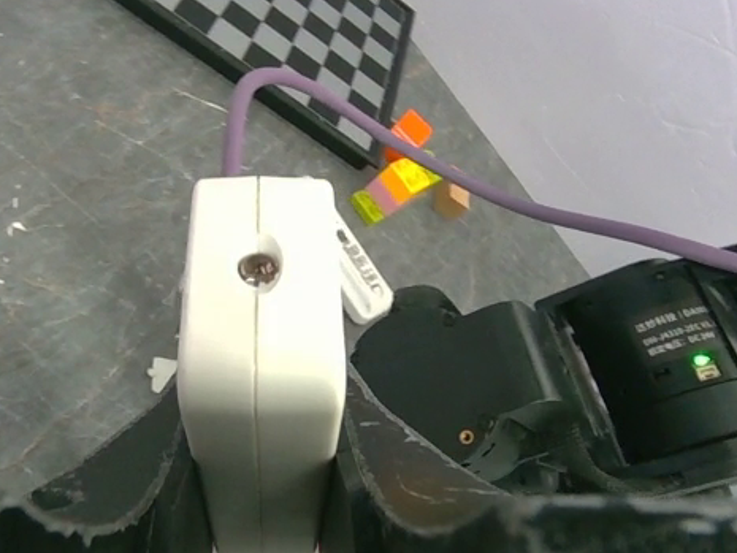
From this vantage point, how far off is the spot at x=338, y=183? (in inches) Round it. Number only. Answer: 25
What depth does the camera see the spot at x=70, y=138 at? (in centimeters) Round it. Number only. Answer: 46
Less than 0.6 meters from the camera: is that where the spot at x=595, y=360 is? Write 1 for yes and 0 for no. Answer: 1
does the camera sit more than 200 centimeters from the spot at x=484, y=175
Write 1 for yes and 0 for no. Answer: 0
